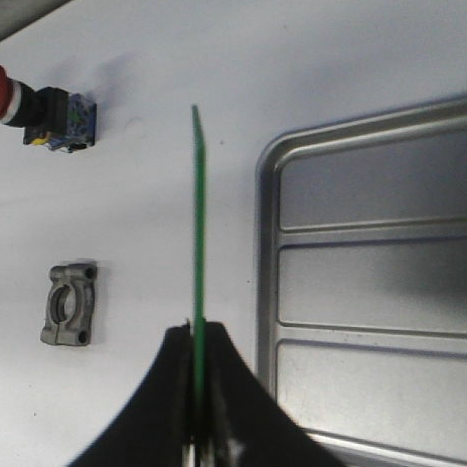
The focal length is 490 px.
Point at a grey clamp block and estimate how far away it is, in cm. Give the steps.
Position in the image: (70, 301)
Edge pixels: (64, 344), (75, 264)
Apparent size = sqrt((75 - 64)**2 + (344 - 264)**2) = 81 px
Physical size ~ 5.1 cm
Distance from the camera = focal length * physical size / apparent size = 490 * 5.1 / 81 = 30.9 cm
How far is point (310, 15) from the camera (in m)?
0.251
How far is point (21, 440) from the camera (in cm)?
35.1
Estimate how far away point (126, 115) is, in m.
0.330
